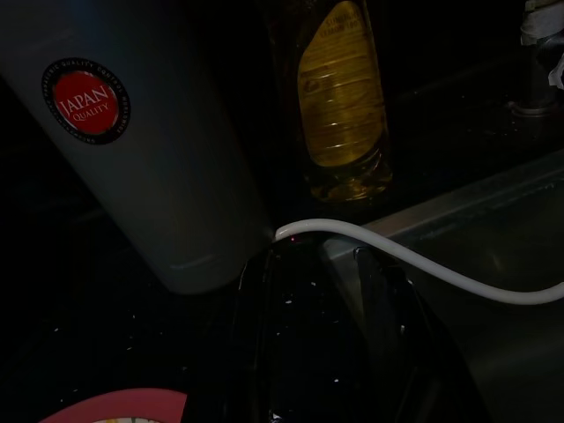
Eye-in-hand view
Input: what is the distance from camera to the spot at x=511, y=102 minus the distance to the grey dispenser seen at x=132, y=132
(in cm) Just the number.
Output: 15.2
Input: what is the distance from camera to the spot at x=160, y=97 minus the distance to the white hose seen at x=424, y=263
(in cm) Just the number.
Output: -8.4
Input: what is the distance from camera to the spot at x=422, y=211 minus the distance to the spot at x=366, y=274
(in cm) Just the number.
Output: 23.0
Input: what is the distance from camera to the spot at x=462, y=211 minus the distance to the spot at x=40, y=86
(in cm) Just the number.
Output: 11.6
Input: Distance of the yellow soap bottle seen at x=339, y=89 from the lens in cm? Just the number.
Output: 31.1
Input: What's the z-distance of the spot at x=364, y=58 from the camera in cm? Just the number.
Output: 30.3
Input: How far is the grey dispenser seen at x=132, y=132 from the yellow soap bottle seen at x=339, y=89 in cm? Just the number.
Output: 17.6
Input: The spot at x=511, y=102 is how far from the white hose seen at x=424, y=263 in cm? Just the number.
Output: 20.9
